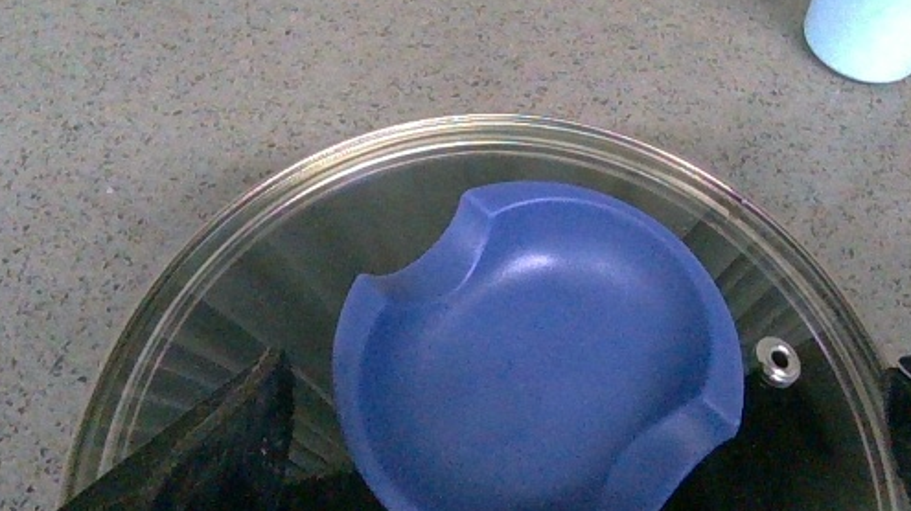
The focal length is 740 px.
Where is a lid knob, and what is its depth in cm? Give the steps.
Position in the image: (534, 370)
Opposite edges: (400, 270), (675, 488)
Span in the image = √((675 - 400)² + (488 - 270)²) = 351 px
Actual span ≈ 5.0 cm
Depth = focal length × actual span / span in the image = 740 × 5.0 / 351 = 10.5 cm
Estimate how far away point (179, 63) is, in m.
0.308
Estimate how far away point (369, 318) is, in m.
0.104
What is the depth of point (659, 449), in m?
0.099
